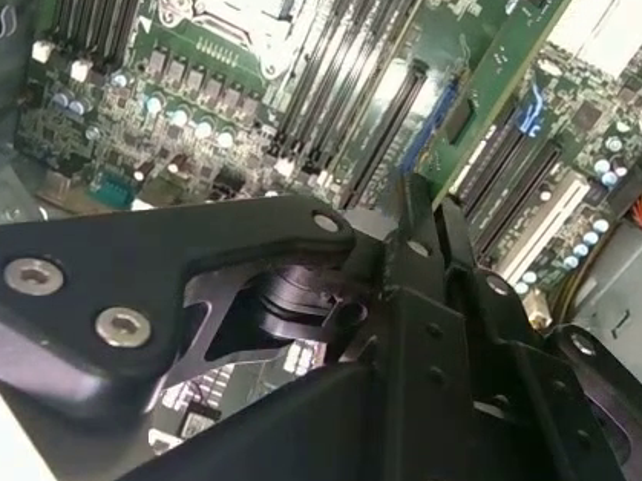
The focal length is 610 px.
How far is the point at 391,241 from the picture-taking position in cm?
12.5

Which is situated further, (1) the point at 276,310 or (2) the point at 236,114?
(2) the point at 236,114

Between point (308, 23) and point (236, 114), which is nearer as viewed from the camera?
point (308, 23)

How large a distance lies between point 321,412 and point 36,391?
0.108 ft

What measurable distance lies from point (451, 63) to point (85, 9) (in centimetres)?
18.4

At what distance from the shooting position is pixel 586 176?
0.31m

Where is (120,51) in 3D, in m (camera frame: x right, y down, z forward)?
(-0.102, -0.097, 0.322)

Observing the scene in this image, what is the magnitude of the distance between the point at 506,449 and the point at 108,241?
2.47 inches

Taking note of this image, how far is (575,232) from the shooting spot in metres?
0.33

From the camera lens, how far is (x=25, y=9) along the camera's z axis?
1.035 feet

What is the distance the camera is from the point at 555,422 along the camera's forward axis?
0.269ft

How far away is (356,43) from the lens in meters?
0.30

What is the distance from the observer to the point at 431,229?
134mm

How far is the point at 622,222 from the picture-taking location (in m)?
0.32

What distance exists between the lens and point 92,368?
0.07 metres

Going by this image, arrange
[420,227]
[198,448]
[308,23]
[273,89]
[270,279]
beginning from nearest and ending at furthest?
[198,448] → [270,279] → [420,227] → [308,23] → [273,89]

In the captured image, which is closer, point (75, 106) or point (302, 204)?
point (302, 204)

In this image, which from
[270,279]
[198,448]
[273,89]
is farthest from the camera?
[273,89]

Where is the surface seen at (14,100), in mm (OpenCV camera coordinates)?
(-160, -74, 333)

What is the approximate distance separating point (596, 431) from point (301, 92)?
0.26 m

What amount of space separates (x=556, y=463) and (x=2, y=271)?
2.81 inches

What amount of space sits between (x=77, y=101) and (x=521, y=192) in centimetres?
24.3

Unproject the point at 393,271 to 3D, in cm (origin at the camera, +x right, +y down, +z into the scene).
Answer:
(1.3, 0.6, 11.0)
